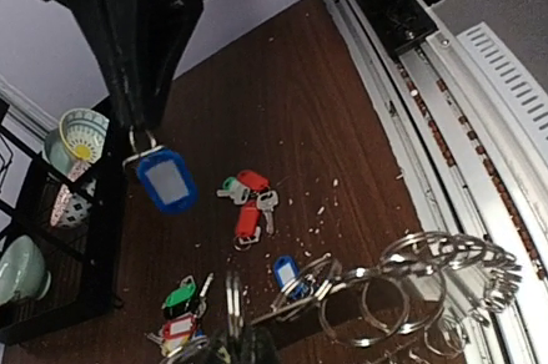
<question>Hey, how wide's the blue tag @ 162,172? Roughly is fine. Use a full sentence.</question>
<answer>Edge to edge, the blue tag @ 162,172 spans 0.02 meters.</answer>
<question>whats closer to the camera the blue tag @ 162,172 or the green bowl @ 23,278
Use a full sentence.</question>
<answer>Of the blue tag @ 162,172 and the green bowl @ 23,278, nearest the camera position is the blue tag.</answer>
